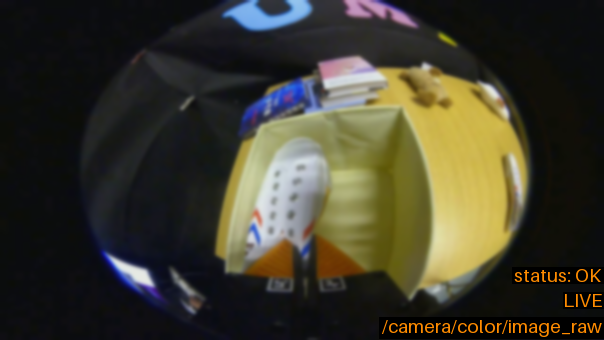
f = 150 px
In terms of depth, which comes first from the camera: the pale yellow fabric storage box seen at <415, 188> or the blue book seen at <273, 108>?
The pale yellow fabric storage box
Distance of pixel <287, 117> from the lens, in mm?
Approximately 421 millimetres
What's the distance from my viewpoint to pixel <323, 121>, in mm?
Approximately 186 millimetres
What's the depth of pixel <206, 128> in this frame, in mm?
Approximately 729 millimetres
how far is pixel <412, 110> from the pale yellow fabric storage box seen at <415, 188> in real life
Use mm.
Approximately 329 millimetres
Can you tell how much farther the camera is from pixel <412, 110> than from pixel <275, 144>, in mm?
Approximately 93 millimetres
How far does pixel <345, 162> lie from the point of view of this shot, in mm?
Approximately 283 millimetres
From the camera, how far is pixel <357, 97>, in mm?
Approximately 331 millimetres
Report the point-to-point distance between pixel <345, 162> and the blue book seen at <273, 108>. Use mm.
Approximately 303 millimetres
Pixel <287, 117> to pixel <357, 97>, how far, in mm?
Approximately 207 millimetres
